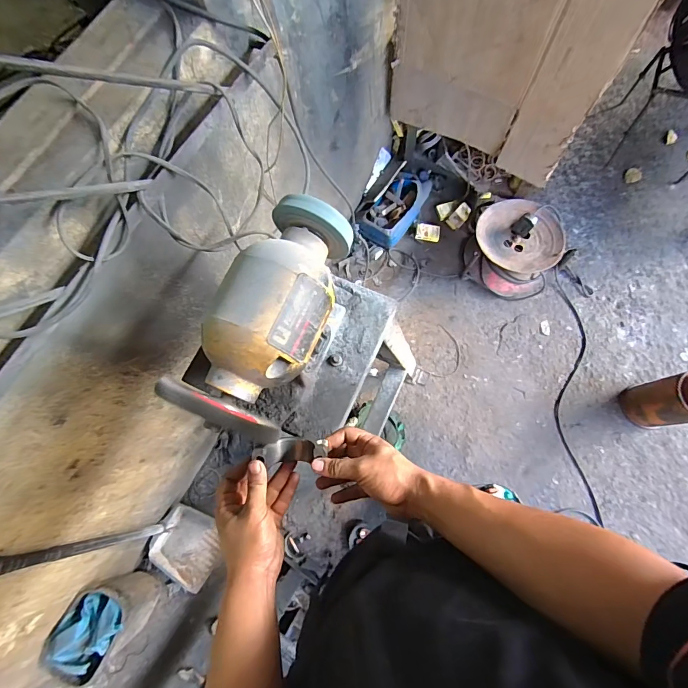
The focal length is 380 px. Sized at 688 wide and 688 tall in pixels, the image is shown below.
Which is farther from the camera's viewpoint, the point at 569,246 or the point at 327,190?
the point at 569,246

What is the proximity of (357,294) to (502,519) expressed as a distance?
371 millimetres

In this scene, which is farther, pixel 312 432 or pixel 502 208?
pixel 502 208

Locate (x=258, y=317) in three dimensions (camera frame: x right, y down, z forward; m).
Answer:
(-0.093, -0.028, 0.417)

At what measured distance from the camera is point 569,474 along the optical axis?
1.251m

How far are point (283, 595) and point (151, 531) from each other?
0.474 metres

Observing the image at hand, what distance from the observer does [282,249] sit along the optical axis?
443mm

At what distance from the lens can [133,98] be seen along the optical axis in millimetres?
573

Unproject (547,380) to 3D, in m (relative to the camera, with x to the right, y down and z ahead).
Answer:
(0.704, 0.126, 1.330)

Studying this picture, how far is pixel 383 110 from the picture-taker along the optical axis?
50.71 inches

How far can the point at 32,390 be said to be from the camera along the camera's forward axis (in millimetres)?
634

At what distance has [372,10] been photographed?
0.982m

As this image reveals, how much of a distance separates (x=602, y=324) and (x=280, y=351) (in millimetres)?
1354

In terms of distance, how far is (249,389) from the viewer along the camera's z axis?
44.7cm

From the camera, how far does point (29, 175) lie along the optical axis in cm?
53.6

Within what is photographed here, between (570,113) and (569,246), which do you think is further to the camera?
(569,246)

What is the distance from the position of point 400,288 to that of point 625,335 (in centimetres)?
80.3

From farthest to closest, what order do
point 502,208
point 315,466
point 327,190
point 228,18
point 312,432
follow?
1. point 502,208
2. point 327,190
3. point 228,18
4. point 312,432
5. point 315,466

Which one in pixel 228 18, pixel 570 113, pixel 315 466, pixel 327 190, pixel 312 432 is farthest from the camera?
pixel 327 190

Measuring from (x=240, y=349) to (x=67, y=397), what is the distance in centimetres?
50.0

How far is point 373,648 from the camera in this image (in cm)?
28.9

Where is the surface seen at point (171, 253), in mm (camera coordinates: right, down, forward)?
(-346, -182, 770)

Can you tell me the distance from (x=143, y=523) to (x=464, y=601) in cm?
117.0
